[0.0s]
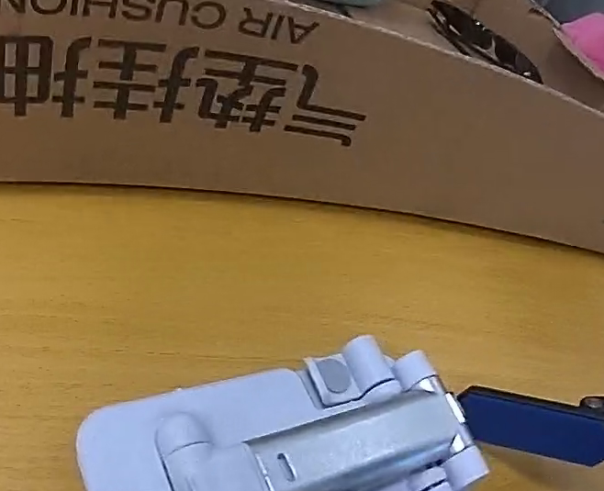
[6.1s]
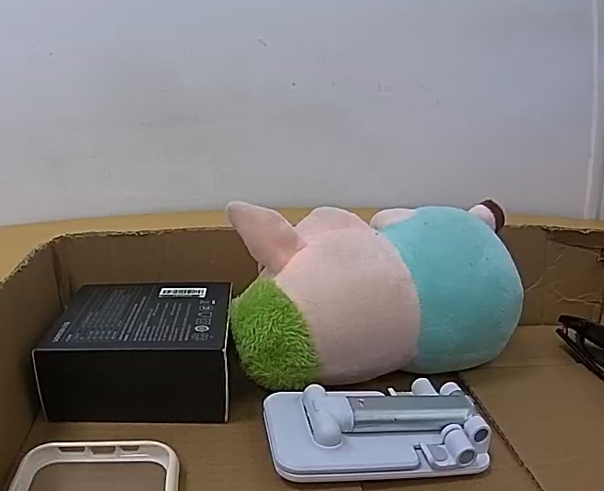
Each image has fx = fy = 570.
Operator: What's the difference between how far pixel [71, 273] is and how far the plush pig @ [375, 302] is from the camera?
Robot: About 0.062 metres
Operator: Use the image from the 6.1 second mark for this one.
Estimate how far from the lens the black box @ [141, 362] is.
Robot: About 0.262 metres
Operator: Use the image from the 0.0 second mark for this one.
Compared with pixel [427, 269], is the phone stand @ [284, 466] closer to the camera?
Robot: Yes
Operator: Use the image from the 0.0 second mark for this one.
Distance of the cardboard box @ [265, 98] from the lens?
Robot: About 0.184 metres
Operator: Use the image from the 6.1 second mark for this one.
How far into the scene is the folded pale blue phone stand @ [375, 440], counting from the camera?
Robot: About 0.245 metres
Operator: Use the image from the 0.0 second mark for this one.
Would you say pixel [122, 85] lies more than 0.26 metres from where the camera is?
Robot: No
